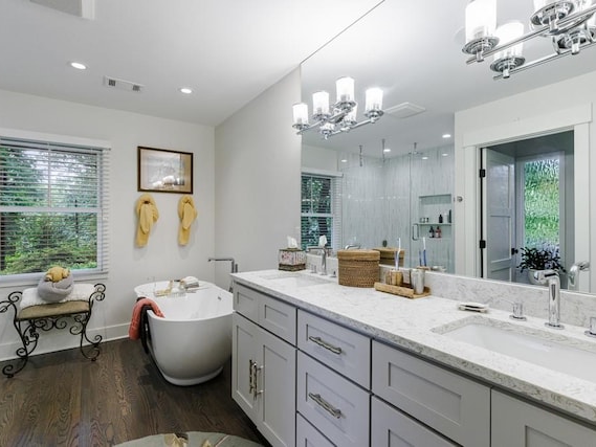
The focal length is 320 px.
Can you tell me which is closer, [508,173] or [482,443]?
[482,443]

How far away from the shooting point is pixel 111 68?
8.71 ft

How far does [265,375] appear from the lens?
179 cm

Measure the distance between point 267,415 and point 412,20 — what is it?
2.31 meters

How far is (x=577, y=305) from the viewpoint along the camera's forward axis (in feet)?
3.57

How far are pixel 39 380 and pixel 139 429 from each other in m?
1.35

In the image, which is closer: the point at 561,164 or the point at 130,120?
the point at 561,164

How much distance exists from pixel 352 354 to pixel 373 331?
6.8 inches

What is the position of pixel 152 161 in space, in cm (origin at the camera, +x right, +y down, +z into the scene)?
(-174, -74, 386)

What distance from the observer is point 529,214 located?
1268 millimetres

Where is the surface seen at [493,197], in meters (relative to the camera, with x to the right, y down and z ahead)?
(0.88, -0.12, 1.40)

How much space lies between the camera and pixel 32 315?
9.45ft

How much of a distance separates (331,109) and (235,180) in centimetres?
175

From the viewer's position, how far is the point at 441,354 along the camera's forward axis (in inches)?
34.2

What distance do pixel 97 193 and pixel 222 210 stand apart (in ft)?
4.45

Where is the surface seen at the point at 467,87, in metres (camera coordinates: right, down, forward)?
(0.79, -0.63, 1.45)

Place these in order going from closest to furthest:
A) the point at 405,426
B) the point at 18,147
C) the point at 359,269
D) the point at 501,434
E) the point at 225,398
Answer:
the point at 501,434 < the point at 405,426 < the point at 359,269 < the point at 225,398 < the point at 18,147

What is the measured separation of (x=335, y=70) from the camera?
2.22 metres

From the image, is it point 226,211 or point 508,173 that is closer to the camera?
point 508,173

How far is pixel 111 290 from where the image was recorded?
366cm

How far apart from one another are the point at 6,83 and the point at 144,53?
5.17ft

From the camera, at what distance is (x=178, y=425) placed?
6.82 feet

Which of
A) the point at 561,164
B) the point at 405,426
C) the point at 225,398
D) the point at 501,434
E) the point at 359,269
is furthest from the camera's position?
the point at 225,398
